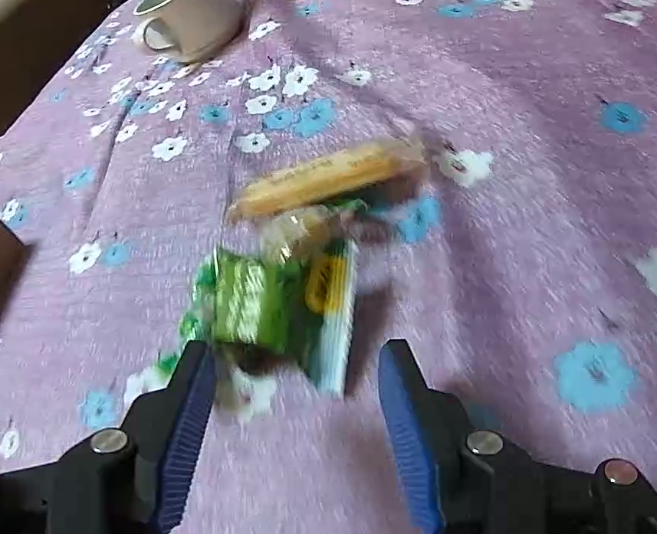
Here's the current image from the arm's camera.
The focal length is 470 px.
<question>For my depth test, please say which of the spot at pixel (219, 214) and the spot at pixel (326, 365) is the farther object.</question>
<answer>the spot at pixel (219, 214)</answer>
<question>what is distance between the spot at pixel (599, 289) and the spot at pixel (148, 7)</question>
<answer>about 39.8 cm</answer>
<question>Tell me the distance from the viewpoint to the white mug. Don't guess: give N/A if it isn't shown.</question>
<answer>about 32.2 cm</answer>
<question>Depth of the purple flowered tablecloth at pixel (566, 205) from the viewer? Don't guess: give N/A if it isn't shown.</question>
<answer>about 16.2 cm</answer>
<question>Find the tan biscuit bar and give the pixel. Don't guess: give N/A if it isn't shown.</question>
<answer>(336, 178)</answer>
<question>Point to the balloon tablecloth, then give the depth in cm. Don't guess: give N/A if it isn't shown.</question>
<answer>N/A</answer>
